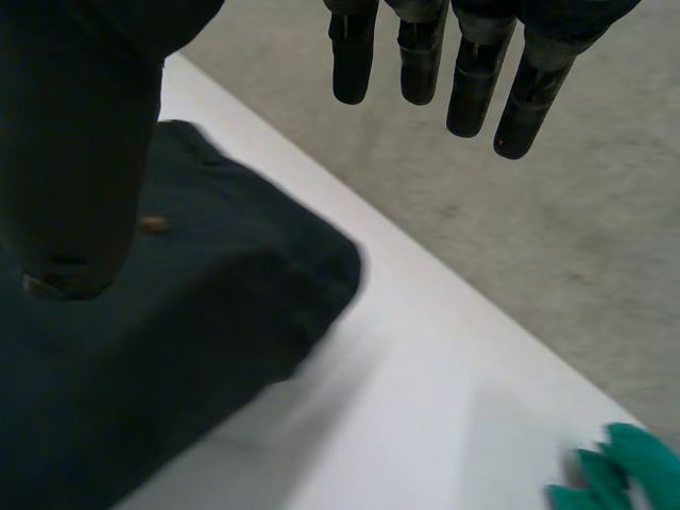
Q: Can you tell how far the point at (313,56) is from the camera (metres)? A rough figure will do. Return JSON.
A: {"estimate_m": 0.69}
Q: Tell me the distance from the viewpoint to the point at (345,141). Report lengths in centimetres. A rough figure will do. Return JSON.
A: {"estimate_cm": 70}
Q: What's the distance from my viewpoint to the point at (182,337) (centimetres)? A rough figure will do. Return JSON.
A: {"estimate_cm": 18}
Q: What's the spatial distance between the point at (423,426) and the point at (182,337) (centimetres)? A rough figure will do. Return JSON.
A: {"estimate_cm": 21}
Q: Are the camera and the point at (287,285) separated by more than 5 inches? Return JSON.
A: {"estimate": true}
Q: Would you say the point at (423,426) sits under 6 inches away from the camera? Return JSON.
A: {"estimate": false}
